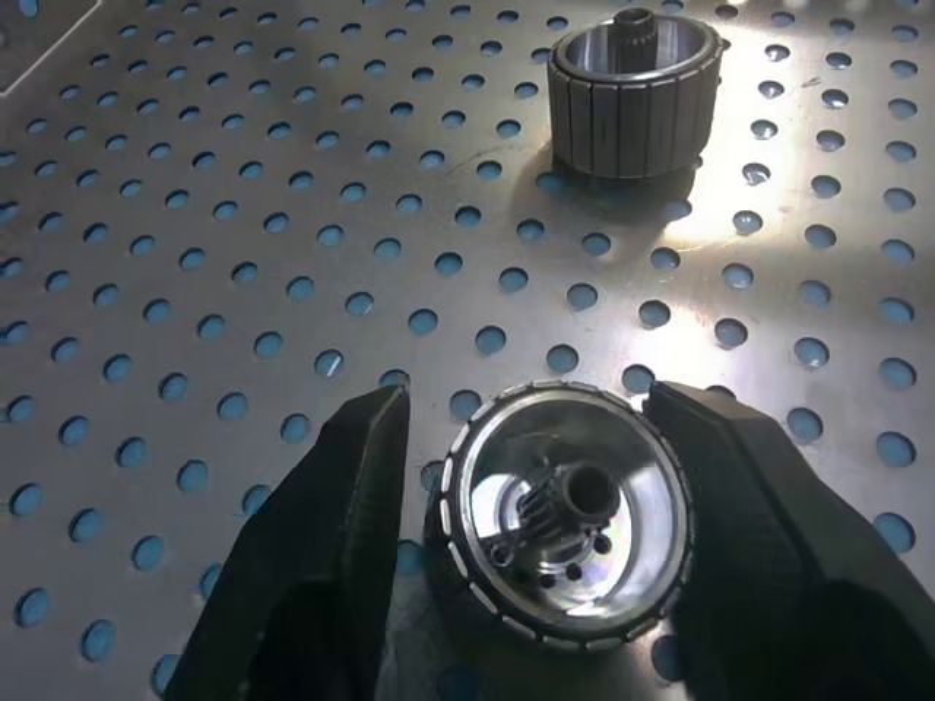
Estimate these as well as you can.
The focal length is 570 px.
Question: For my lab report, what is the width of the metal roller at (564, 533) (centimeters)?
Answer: It measures about 4.0cm.

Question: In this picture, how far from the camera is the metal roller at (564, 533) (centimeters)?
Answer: The camera is 8.5cm from the metal roller at (564, 533).

